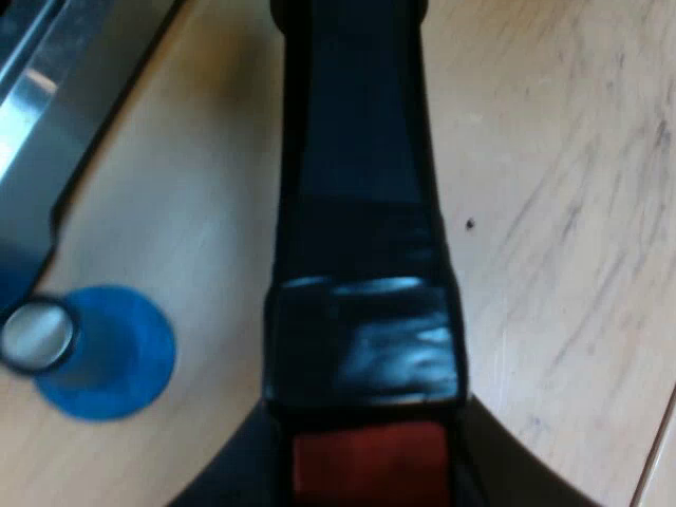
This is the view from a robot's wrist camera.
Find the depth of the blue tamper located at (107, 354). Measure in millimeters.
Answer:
~203 millimeters
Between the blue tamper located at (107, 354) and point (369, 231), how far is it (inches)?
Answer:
~5.6 inches
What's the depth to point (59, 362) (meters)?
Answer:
~0.178 meters
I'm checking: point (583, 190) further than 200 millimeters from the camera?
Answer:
Yes
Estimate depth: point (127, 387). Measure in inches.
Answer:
~9.0 inches
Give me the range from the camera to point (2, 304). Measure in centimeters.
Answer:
~22.7 centimeters
